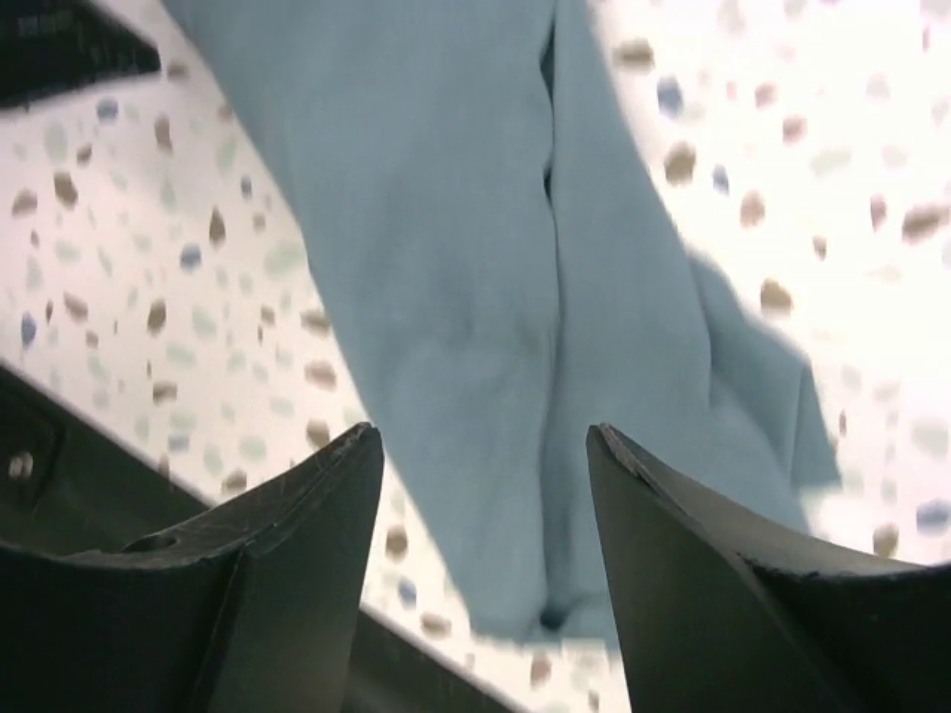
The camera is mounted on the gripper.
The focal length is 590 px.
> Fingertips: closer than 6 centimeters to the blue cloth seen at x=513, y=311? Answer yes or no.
No
